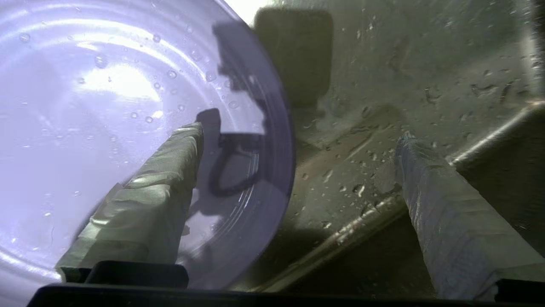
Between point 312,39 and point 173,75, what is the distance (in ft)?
0.270

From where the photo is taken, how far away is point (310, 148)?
0.599 ft

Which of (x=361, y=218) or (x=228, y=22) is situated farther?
(x=361, y=218)

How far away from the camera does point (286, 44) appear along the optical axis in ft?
0.524

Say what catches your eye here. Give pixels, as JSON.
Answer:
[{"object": "lavender plate", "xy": [84, 128]}]

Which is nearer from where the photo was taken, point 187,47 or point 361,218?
point 187,47

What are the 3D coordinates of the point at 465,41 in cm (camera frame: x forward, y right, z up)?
(18.0, 12.7, 7.5)

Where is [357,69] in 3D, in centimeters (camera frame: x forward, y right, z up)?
(17.2, 5.3, 5.3)

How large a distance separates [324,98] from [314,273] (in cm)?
12.8

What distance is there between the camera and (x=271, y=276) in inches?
8.08

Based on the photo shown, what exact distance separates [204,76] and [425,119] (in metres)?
0.153

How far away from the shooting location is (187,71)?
0.486ft

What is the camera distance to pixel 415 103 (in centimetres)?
18.8

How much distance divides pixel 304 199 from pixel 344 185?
31mm

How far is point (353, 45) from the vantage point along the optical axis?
6.57 inches

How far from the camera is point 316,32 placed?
0.161m

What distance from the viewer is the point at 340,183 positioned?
0.640 ft

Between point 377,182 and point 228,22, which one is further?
point 377,182
